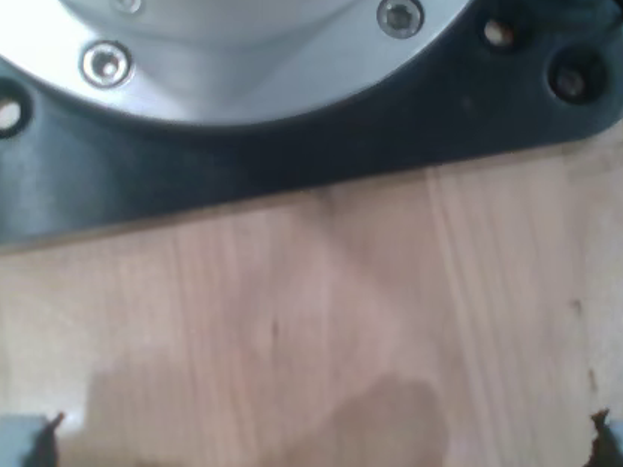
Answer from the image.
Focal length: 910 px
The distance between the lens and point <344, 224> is 17.9 cm.
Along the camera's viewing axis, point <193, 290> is 17.7 cm out.
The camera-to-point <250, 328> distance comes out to 17.7 cm.
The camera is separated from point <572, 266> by 17.9 cm.
